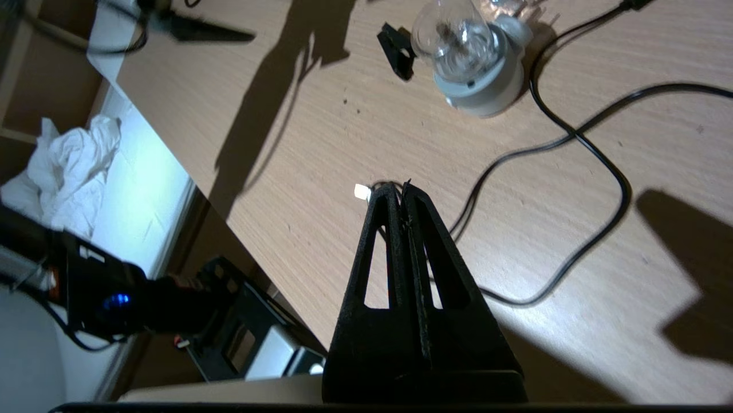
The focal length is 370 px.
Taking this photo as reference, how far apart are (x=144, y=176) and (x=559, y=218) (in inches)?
65.81

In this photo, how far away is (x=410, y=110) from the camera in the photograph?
34.7 centimetres

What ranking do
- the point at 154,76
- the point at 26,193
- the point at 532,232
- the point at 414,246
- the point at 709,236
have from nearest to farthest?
the point at 414,246
the point at 709,236
the point at 532,232
the point at 154,76
the point at 26,193

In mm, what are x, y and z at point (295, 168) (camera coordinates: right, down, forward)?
(-87, -50, 442)

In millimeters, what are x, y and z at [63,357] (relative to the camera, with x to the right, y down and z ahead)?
(-1341, 640, 1628)

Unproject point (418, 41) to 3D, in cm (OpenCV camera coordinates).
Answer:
(3.3, -11.1, 24.4)

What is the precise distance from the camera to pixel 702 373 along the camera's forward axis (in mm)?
194

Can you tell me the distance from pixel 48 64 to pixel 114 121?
1.456 feet

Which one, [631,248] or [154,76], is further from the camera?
[154,76]

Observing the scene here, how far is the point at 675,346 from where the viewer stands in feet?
0.66

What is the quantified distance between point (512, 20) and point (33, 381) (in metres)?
2.13

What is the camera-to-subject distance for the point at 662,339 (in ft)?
0.68

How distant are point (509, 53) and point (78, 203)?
2178mm

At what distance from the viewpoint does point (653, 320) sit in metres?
0.21

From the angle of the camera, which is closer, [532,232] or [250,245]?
[532,232]

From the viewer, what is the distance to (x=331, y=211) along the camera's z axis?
38.9 cm

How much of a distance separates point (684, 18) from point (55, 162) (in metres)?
2.47

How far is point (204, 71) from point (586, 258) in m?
0.67

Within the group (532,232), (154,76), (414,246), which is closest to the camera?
(414,246)

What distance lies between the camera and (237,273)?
0.60m

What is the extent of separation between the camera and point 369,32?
40.5 cm

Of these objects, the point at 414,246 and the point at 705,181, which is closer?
the point at 414,246

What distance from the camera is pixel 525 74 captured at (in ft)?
0.93
